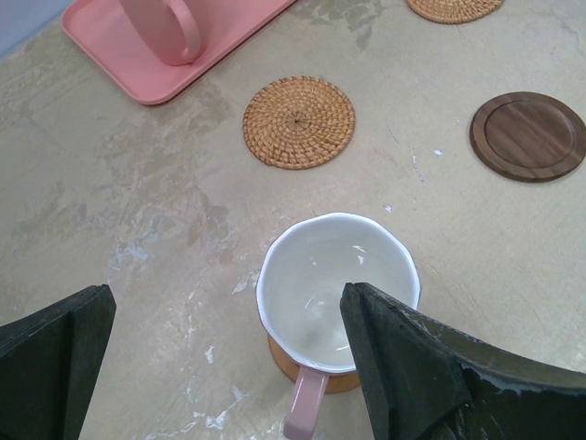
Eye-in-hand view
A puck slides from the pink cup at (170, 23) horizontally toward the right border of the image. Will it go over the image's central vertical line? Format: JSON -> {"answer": "yes"}
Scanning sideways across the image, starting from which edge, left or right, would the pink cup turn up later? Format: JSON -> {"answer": "right"}
